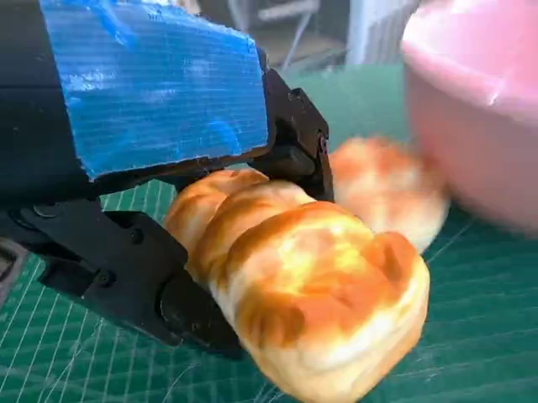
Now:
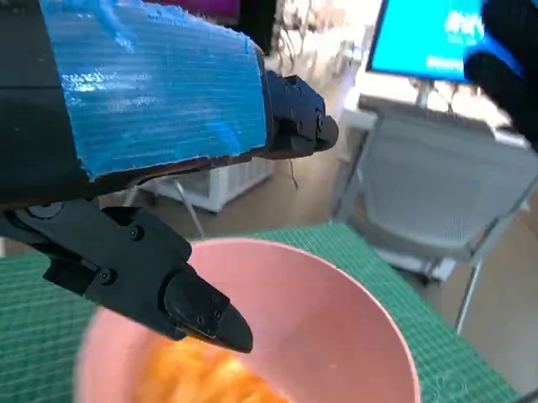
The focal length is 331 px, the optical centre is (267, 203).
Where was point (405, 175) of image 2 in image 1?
out of view
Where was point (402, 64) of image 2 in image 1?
out of view
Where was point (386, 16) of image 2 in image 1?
out of view
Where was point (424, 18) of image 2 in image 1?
out of view
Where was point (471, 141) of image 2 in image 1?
out of view
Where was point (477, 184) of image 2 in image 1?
out of view
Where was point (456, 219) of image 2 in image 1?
out of view
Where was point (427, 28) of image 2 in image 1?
out of view
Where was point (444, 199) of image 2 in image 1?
out of view
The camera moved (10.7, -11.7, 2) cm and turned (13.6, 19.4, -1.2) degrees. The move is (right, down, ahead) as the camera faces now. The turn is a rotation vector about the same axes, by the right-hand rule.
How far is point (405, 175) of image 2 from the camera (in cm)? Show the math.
Same point in image 1: out of view, so can't triangulate
Estimated depth: about 100.5 cm
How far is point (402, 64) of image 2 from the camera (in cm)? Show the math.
Same point in image 1: out of view, so can't triangulate
Estimated depth: about 113.3 cm
